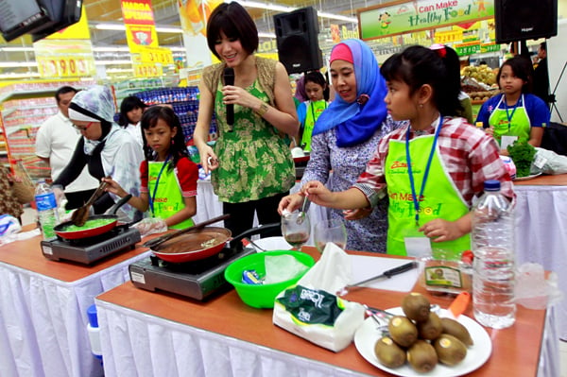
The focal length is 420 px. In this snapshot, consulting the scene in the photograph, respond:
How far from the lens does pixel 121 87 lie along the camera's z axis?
8.28m

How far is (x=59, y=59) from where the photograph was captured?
776 centimetres

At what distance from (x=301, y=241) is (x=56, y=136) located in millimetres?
3437

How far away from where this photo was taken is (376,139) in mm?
1769

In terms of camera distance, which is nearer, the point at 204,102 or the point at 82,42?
the point at 204,102

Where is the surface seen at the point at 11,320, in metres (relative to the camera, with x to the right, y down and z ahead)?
(-1.30, 0.63, 1.99)

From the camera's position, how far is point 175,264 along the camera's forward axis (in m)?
1.39

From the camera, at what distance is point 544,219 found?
2.59 meters

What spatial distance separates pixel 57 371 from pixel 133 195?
1193 millimetres

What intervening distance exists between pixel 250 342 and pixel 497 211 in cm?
72

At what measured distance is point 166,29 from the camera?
1594cm

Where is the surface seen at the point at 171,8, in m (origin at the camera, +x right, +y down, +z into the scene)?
(-4.11, -6.59, 15.29)

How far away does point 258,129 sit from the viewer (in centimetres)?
204

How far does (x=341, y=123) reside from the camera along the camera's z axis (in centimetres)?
182

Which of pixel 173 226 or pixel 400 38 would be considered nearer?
pixel 173 226

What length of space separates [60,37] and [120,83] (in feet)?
4.20

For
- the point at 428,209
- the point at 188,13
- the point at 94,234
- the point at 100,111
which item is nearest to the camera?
the point at 428,209

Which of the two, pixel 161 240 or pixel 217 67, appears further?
pixel 217 67

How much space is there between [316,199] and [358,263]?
0.89ft

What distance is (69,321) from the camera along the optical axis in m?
1.64

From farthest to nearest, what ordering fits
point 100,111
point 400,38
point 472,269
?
point 400,38, point 100,111, point 472,269

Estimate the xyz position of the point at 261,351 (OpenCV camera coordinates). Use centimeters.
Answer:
(-5, 40, 102)

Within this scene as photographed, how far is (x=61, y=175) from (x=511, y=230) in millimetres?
3258
